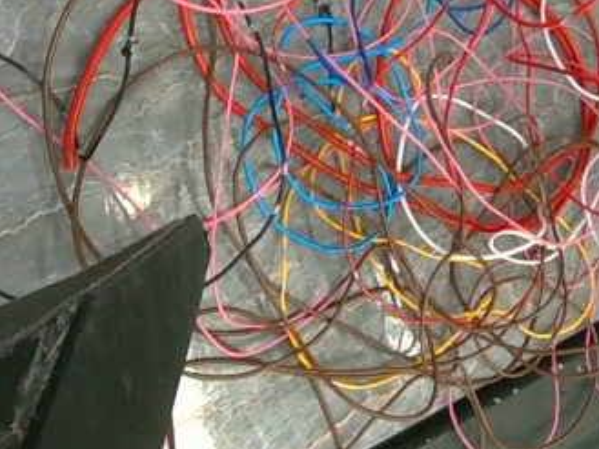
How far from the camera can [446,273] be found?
0.310m

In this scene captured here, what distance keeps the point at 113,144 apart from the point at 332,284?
0.096 m

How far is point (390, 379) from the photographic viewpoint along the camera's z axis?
296 millimetres

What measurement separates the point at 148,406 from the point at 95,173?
0.128 metres

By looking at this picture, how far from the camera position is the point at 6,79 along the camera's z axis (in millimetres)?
227

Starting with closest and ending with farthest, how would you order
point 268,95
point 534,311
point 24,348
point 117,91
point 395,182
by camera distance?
point 24,348 → point 117,91 → point 268,95 → point 395,182 → point 534,311

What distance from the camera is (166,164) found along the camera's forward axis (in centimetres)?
25.0

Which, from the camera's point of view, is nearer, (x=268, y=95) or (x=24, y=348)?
(x=24, y=348)

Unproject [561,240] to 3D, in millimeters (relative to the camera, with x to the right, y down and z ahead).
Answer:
(130, 9, 342)

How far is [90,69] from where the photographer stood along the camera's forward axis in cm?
23.4

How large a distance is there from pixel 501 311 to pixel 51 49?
21.4 centimetres

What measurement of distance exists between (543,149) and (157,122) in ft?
0.626

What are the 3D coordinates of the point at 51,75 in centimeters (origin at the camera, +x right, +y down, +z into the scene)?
(-7.6, -4.7, 23.3)

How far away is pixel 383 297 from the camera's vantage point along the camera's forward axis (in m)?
0.294

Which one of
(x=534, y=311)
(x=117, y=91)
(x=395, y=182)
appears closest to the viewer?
(x=117, y=91)

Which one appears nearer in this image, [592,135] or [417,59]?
[417,59]

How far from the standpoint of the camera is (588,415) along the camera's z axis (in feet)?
1.166

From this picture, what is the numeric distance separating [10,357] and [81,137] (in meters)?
0.159

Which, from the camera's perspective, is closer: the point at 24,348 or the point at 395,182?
the point at 24,348

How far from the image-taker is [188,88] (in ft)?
0.829

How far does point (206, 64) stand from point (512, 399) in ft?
0.673

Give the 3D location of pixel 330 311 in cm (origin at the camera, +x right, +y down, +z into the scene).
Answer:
(1.3, 3.3, 28.2)

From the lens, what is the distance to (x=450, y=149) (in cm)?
30.4
